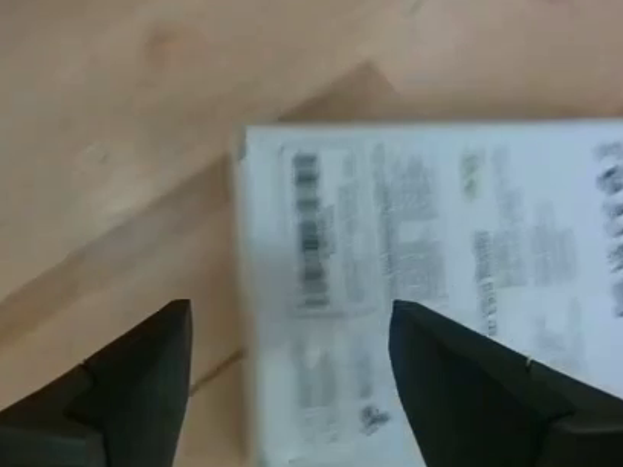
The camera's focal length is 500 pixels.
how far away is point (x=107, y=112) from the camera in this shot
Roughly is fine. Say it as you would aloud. Twelve centimetres
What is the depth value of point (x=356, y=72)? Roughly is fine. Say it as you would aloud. Fourteen centimetres
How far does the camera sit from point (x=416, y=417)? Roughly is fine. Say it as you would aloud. Ten centimetres
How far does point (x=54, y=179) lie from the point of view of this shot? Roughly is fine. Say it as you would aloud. Twelve centimetres
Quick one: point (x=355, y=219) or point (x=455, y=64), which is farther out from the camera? Point (x=455, y=64)
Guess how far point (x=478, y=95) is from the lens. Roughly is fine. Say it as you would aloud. Fifteen centimetres
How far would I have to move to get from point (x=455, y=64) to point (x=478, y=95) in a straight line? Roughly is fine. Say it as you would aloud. One centimetre
